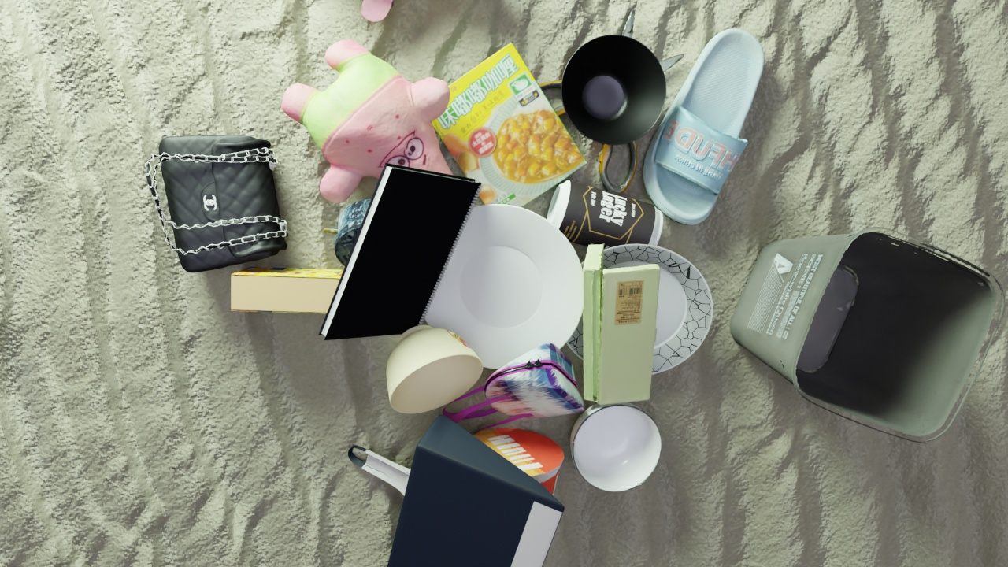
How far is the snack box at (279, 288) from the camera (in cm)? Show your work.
Edges: (230, 288), (336, 291)
True span across the view: about 12.3 cm
Span in the image = sqrt((336 - 230)^2 + (291 - 288)^2) = 106 px
Focal length: about 720 px
Distance from the camera = focal length * true span / span in the image = 720 * 12.3 / 106 = 83.5 cm
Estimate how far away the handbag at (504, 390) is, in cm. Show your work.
Edges: (442, 413), (579, 391)
True span across the view: about 17.0 cm
Span in the image = sqrt((579 - 442)^2 + (413 - 391)^2) = 139 px
Distance from the camera = focal length * true span / span in the image = 720 * 17.0 / 139 = 88.1 cm
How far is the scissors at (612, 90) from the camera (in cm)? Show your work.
Edges: (634, 8), (615, 193)
True span across the view: about 22.8 cm
Span in the image = sqrt((634 - 615)^2 + (193 - 8)^2) = 186 px
Distance from the camera = focal length * true span / span in the image = 720 * 22.8 / 186 = 88.3 cm
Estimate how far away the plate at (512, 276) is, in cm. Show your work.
Edges: (549, 222), (484, 367)
True span across the view: about 19.4 cm
Span in the image = sqrt((549 - 484)^2 + (367 - 222)^2) = 159 px
Distance from the camera = focal length * true span / span in the image = 720 * 19.4 / 159 = 87.8 cm
